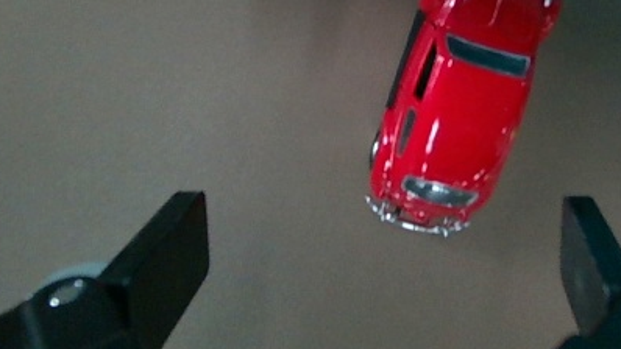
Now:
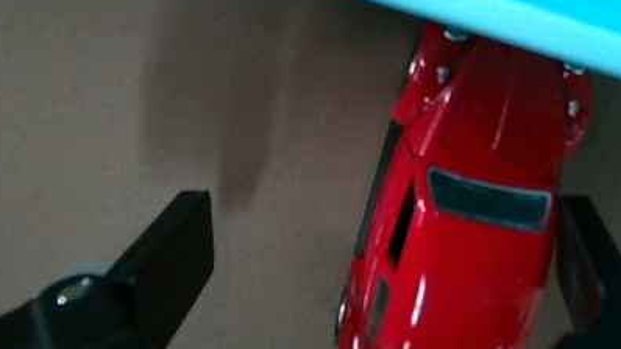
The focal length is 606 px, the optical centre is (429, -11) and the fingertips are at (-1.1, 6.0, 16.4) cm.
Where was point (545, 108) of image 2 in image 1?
out of view
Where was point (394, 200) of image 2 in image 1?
[419, 61]
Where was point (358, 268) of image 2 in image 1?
[389, 116]
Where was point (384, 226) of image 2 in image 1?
[411, 78]
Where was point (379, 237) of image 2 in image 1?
[407, 85]
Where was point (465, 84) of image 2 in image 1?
out of view
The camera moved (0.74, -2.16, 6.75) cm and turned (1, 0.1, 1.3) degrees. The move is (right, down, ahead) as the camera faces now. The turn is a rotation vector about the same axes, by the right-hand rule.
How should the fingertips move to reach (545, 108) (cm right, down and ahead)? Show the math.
In image 1: out of view, so can't triangulate
Depth by eye ≈ 14.7 cm
Right of the camera = (x − centre x) × depth ÷ focal length = (545 − 429) × 14.7 ÷ 606 = 2.8 cm
Down from the camera = (y − centre y) × depth ÷ focal length = (108 − (-11)) × 14.7 ÷ 606 = 2.9 cm
From the fingertips = (right, down, depth) − fingertips = (2.8, 2.9, 14.7) − (-1.1, 6.0, 16.4) = (3.9, -3.1, -1.7) cm
Between the fingers? no
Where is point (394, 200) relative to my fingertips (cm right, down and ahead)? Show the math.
In image 1: (419, 61)
Lens distortion: small
Without the rotation = (419, 61) rotated by (-1, -0.1, -1.3) degrees = (420, 72)
Parallax in y = 72 − 200 = -128 px
Pixels from centre = 72 − (-11) = 83 px
Depth = (focal length × move down − pixels from centre × move ahead) ÷ parallax = (606 × (-2.16) − 83 × 6.75) ÷ (-128) = (-1308.96 − 560.25) ÷ (-128) = -1869.21 ÷ (-128) = 14.6 cm
Right of the camera = (x − centre x) × depth ÷ focal length = (394 − 429) × 14.6 ÷ 606 = -0.8 cm
Down from the camera = (y − centre y) × depth ÷ focal length = (200 − (-11)) × 14.6 ÷ 606 = 5.1 cm
From the fingertips = (right, down, depth) − fingertips = (-0.8, 5.1, 14.6) − (-1.1, 6.0, 16.4) = (0.3, -0.9, -1.8) cm
Between the fingers? maybe
